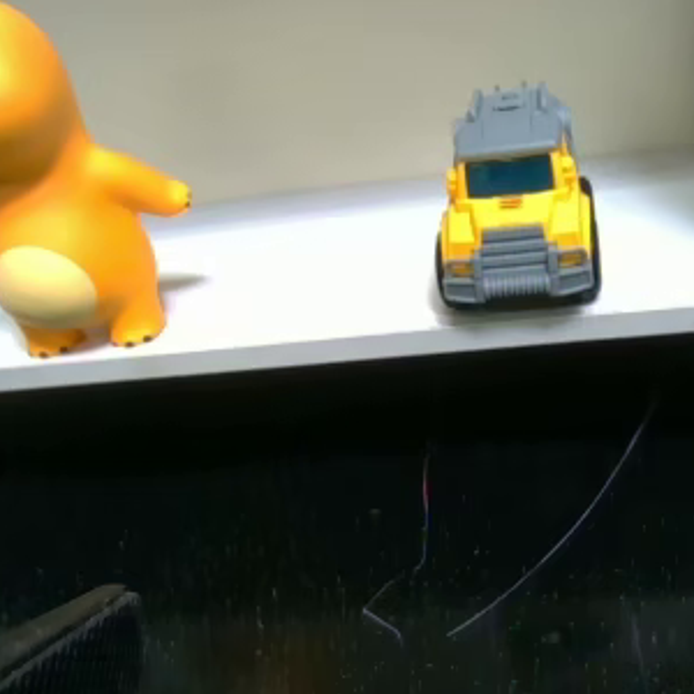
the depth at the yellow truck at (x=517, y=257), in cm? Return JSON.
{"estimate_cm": 26.5}
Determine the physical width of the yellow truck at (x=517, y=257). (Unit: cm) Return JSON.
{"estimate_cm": 5.6}
